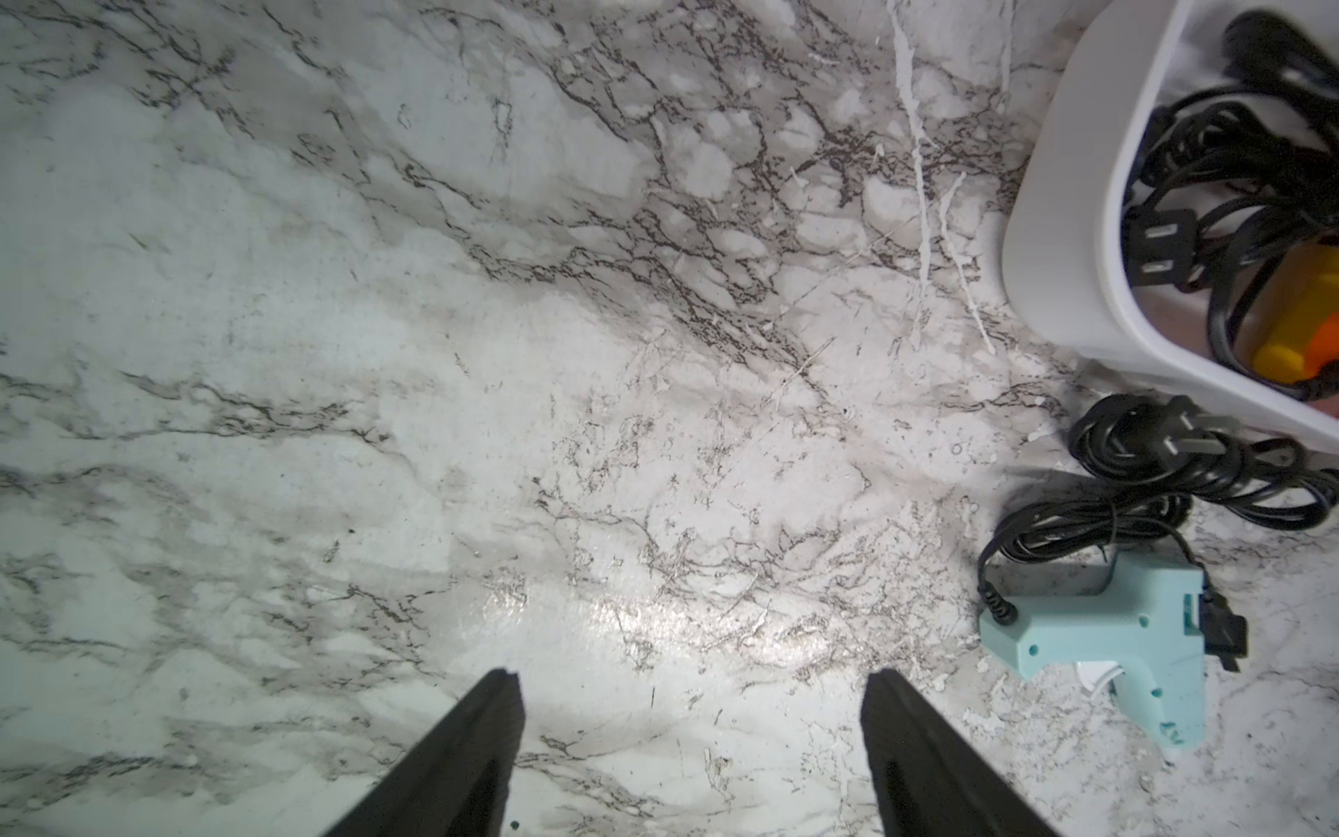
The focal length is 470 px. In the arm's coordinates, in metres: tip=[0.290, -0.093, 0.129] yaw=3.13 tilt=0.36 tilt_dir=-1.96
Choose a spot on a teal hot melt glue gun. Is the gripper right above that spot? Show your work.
Teal hot melt glue gun: at (1127, 629)
Where the gripper would land: (647, 505)
Gap right in the image ≈ 0.223 m
Gap up in the image ≈ -0.056 m
Image right, in the arm's axes = (cos(yaw), sin(yaw)) = (cos(3.13), sin(3.13)) = (-1.000, 0.012)
Image up, in the arm's axes = (-sin(yaw), cos(yaw)) = (-0.012, -1.000)
Move = gap right * image right + gap up * image up = 0.223 * (-1.000, 0.012) + (-0.056) * (-0.012, -1.000) = (-0.222, 0.059) m
New position = tip + move = (0.290, -0.093) + (-0.222, 0.059) = (0.068, -0.034) m
Distance to move = sqrt((-0.222)^2 + 0.059^2) = 0.230 m
Lined up (within 0.02 m)? 0.230 >= 0.02, so no
